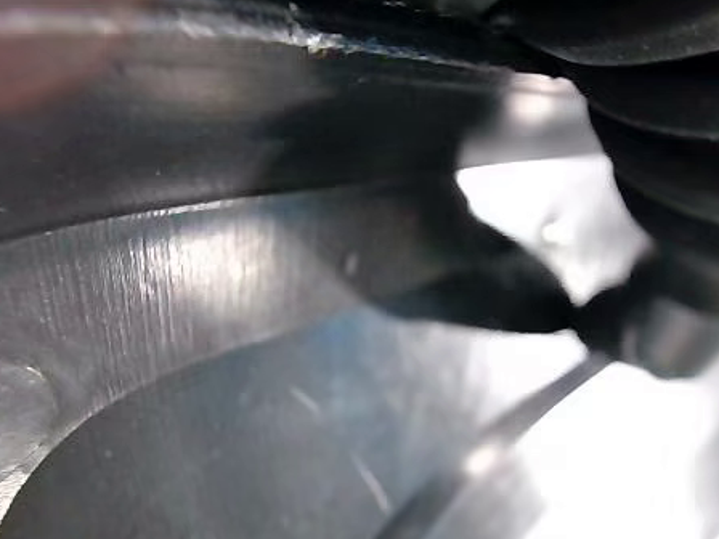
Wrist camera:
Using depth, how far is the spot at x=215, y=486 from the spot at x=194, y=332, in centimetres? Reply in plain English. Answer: In the real scene, the spot at x=215, y=486 and the spot at x=194, y=332 are separated by 2.7 centimetres, point to point.
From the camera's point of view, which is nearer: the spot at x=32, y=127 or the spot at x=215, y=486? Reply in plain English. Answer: Weighing the spot at x=32, y=127 against the spot at x=215, y=486 for camera distance, the nearer is the spot at x=32, y=127.
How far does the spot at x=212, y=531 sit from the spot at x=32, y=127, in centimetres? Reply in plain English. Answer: Straight-line distance, the spot at x=32, y=127 to the spot at x=212, y=531: 6.4 centimetres.
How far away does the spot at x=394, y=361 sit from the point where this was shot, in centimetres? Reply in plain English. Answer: The image puts the spot at x=394, y=361 at a depth of 9.7 centimetres.
